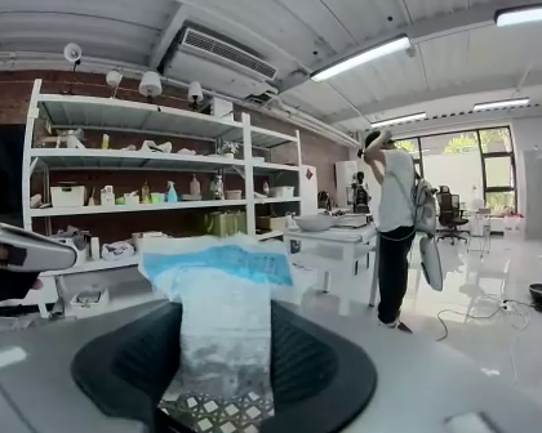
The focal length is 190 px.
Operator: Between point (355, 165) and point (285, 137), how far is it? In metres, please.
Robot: 3.123 m
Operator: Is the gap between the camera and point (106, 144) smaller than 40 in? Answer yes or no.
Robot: no
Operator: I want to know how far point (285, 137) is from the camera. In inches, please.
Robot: 99.4 in
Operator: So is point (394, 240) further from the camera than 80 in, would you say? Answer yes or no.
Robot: no
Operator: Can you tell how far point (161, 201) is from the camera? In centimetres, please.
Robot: 146.5 cm
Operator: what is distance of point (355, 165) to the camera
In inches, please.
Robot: 193.7 in
